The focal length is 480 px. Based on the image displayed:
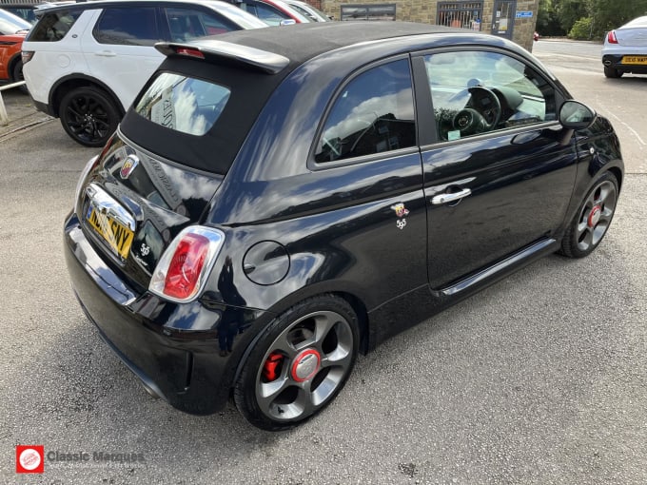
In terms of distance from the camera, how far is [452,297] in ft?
8.73

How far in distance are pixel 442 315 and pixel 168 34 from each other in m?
4.77

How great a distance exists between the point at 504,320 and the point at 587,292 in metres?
0.73

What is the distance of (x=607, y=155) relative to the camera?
3.39 metres

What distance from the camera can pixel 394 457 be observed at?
2.09 meters

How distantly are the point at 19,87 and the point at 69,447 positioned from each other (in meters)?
10.5

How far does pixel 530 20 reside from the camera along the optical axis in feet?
60.1

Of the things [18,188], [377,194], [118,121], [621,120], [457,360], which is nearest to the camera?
[377,194]

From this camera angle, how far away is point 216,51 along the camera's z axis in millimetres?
2092

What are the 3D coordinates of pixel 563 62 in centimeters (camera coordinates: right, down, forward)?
(882, -662, 1775)

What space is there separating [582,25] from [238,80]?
49.3 metres

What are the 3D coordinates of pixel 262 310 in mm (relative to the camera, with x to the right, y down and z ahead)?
(-236, 262, 1860)

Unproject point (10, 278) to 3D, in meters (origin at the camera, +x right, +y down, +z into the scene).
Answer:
(-2.21, 0.25, 3.42)

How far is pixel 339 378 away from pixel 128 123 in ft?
5.60

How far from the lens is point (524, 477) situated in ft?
6.56

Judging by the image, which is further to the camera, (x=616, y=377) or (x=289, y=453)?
(x=616, y=377)

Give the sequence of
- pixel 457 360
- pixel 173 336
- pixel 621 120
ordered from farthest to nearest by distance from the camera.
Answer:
pixel 621 120 → pixel 457 360 → pixel 173 336

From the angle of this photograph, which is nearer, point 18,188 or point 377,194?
point 377,194

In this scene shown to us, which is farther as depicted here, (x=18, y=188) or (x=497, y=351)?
(x=18, y=188)

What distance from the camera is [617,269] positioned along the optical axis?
3.54m

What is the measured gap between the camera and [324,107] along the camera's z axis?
80.7 inches

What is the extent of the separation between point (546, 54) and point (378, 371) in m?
23.2

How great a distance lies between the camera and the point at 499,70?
275 cm
